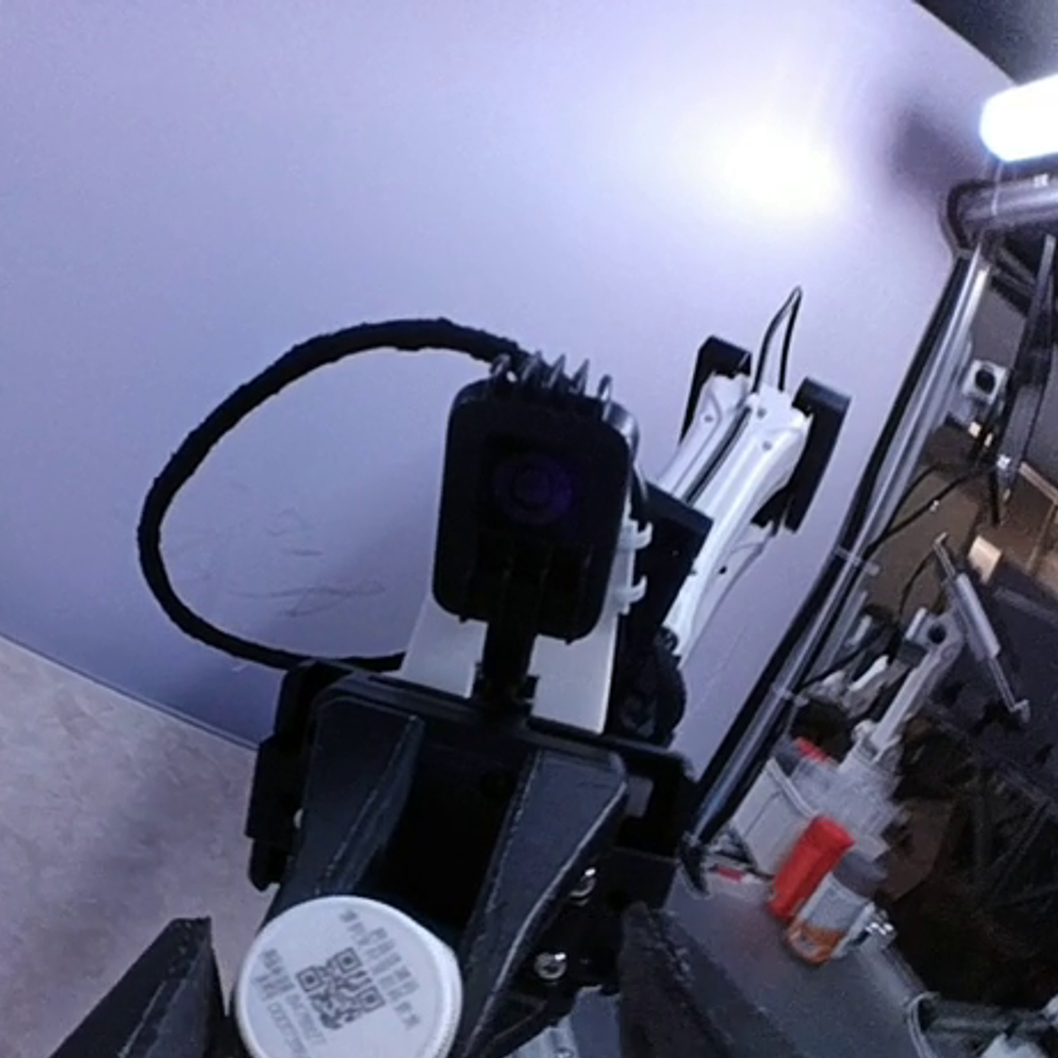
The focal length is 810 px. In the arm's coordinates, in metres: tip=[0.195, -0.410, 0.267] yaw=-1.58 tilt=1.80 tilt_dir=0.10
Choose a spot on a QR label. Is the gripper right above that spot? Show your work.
QR label: at (340, 988)
Where the gripper would land: (421, 952)
Gap right in the picture ~ -0.009 m
Gap up in the picture ~ -0.008 m
Picture right, in the arm's axes = (cos(yaw), sin(yaw)) = (cos(-1.58), sin(-1.58)) = (-0.009, -1.000)
Picture up, in the arm's axes = (-sin(yaw), cos(yaw)) = (1.000, -0.009)
Move = gap right * picture right + gap up * picture up = -0.009 * (-0.009, -1.000) + (-0.008) * (1.000, -0.009) = (-0.008, 0.009) m
New position = tip + move = (0.195, -0.410) + (-0.008, 0.009) = (0.187, -0.401) m
Length of the move = sqrt((-0.008)**2 + 0.009**2) = 0.012 m
Lined up (within 0.02 m)? 0.012 < 0.02, so yes
